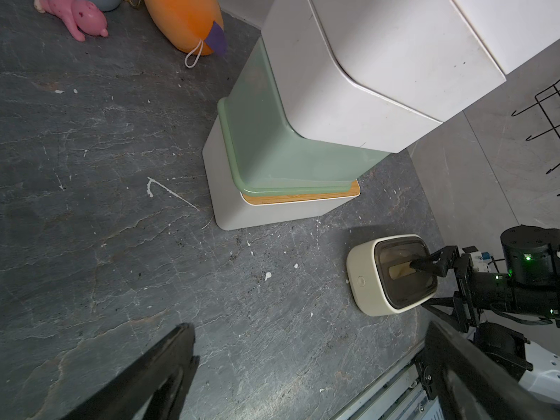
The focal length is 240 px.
From the wrist cam's point of view, where is the orange fish toy at [186, 22] relative to the gripper's aim, horizontally and vertically?
Options: right: 177 mm / up: 150 mm | left: 177 mm / down: 150 mm | right: 177 mm / down: 150 mm | left: 177 mm / up: 150 mm

left: 177 mm / up: 150 mm

Moving forward 600 mm along where it's aimed, does the hand stay short of the orange fish toy at [186, 22]?
Options: No | Yes

No

